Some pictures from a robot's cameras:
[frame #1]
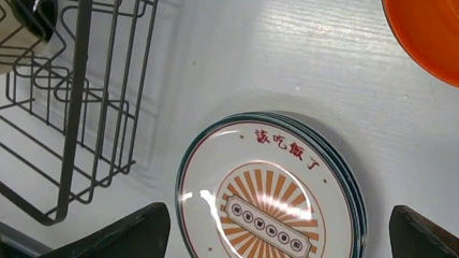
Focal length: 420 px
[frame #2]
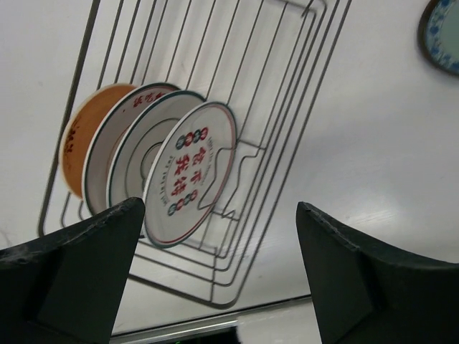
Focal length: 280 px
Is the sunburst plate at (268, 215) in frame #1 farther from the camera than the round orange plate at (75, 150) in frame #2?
yep
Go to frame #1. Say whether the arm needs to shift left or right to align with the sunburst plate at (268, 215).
left
